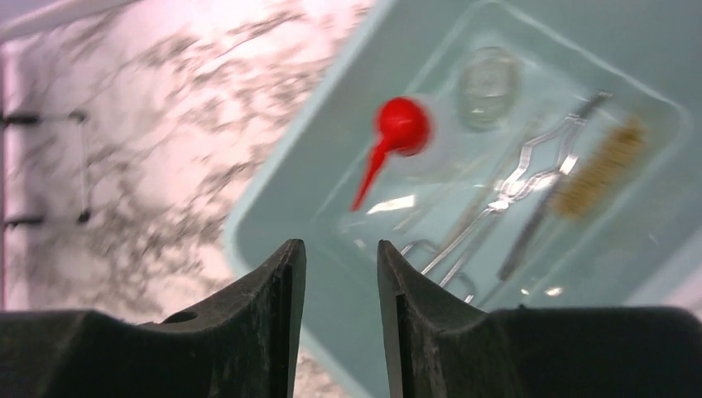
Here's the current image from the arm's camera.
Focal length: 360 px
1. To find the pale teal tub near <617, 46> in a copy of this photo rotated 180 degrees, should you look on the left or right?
Left.
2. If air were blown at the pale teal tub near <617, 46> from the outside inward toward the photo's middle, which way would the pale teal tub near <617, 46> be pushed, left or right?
Left.
